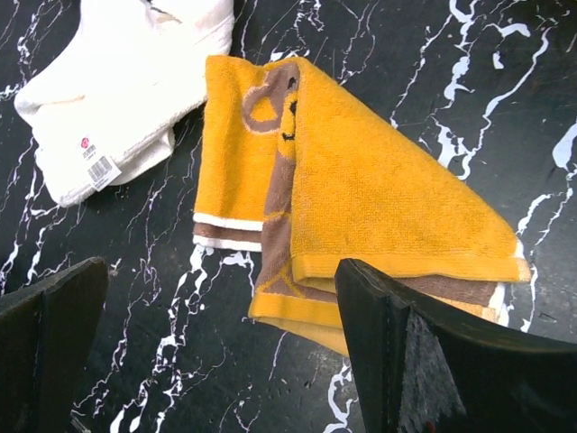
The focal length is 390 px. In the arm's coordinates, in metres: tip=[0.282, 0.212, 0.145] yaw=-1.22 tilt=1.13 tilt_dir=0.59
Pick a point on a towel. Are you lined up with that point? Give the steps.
Towel: pixel (364, 202)
Where the gripper would land if it went straight down: (292, 277)
Offset right in the image ≈ 0.043 m
Offset up in the image ≈ 0.041 m
Image right, in the arm's axes = (cos(yaw), sin(yaw)) = (cos(-1.22), sin(-1.22)) = (0.344, -0.939)
Image up, in the arm's axes = (-sin(yaw), cos(yaw)) = (0.939, 0.344)
Move = offset right × image right + offset up × image up = 0.043 × (0.344, -0.939) + 0.041 × (0.939, 0.344) = (0.053, -0.026) m
New position = tip + move = (0.282, 0.212) + (0.053, -0.026) = (0.335, 0.186) m
Distance to move = √(0.053² + (-0.026)²) = 0.059 m
Lined up (within 0.02 m)? 0.059 ≥ 0.02, so no
